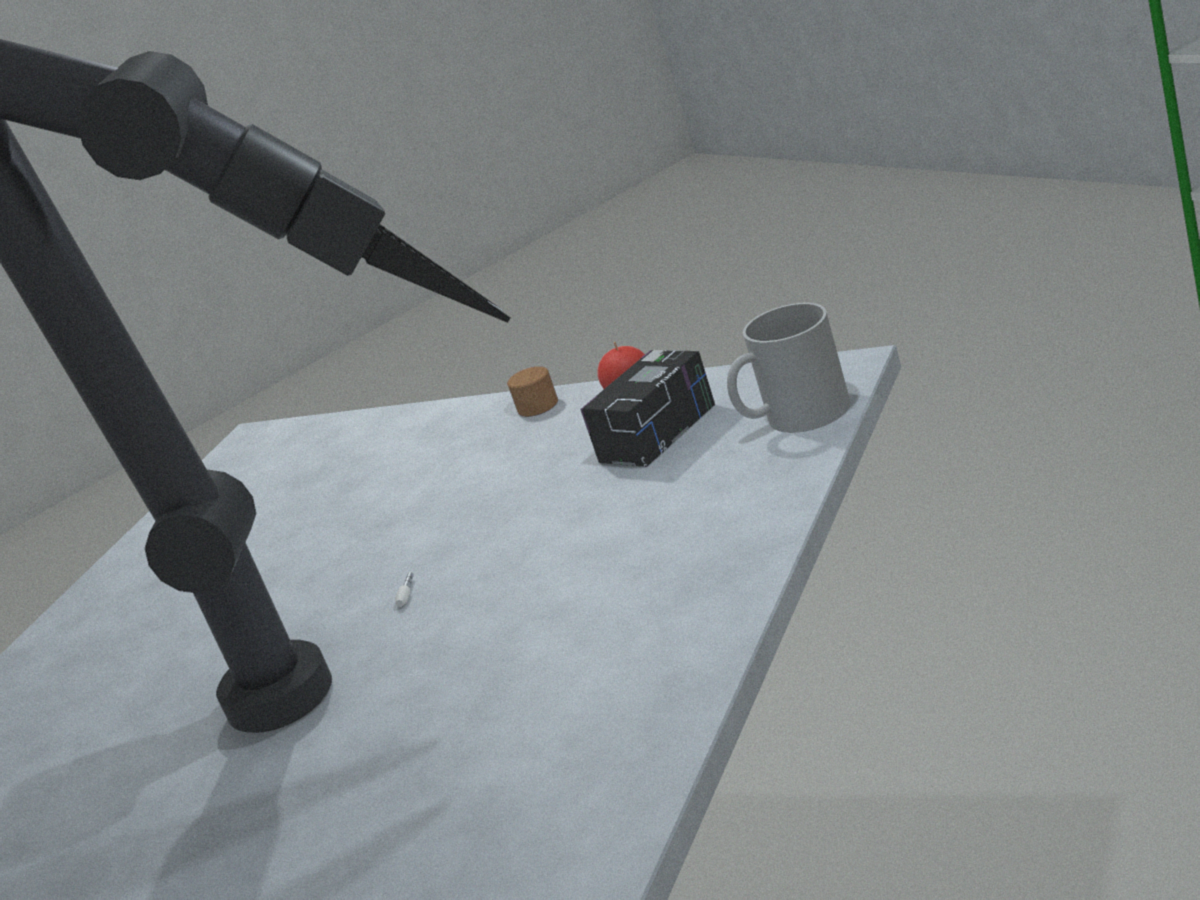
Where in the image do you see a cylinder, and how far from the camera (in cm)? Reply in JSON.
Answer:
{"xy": [532, 391], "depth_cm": 194.9}

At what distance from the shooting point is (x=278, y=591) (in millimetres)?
1766

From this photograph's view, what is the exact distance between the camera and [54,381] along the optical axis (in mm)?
4595

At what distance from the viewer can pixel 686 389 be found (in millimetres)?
1802

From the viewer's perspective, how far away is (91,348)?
138.5 centimetres

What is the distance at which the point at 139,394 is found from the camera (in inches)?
55.57

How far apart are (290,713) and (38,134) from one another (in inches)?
131.31

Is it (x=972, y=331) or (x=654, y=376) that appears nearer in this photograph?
(x=654, y=376)

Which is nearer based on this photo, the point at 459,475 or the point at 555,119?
the point at 459,475

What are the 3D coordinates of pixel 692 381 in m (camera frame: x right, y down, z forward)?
(0.098, -0.073, 1.809)

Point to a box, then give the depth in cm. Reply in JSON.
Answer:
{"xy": [648, 407], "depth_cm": 175.6}

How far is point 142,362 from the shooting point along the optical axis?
142.2cm

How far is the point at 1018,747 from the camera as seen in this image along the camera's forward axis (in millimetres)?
2564

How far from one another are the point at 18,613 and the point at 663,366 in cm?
276.2

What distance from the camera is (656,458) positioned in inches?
69.75

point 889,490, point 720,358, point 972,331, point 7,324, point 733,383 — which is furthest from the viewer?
point 7,324

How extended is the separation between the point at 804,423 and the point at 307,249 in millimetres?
621

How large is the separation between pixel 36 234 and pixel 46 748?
536mm

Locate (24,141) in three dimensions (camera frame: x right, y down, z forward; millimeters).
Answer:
(-1492, -800, 4433)
